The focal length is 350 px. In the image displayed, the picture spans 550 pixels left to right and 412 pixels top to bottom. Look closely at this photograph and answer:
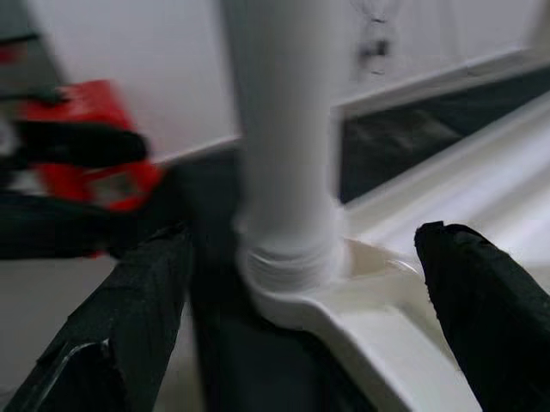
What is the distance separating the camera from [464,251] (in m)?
0.079

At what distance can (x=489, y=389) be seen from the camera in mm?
69

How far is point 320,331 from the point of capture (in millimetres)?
189

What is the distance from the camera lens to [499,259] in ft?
0.247

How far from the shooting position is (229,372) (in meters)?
0.193

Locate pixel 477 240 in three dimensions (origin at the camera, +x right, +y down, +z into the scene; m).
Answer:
(0.047, 0.010, 0.082)

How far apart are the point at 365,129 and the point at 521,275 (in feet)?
0.993

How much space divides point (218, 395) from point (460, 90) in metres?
0.402

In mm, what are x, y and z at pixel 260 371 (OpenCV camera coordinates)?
(-10, 95, 192)

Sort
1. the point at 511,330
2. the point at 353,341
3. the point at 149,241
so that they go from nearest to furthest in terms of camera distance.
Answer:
the point at 511,330, the point at 149,241, the point at 353,341

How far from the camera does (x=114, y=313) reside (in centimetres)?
6.3

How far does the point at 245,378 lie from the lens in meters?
0.190

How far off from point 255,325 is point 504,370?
16.3 cm

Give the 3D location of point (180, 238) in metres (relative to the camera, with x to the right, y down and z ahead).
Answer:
(-0.026, 0.010, 0.092)

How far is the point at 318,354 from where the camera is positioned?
19.6cm

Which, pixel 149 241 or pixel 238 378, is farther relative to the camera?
pixel 238 378

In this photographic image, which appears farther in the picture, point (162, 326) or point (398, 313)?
point (398, 313)

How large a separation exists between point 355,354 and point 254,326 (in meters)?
0.065

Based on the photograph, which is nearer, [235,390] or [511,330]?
[511,330]

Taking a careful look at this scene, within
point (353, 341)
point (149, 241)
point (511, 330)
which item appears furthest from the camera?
point (353, 341)

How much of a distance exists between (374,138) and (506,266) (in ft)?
0.933

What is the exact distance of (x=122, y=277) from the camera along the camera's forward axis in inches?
2.86

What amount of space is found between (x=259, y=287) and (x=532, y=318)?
0.137 meters
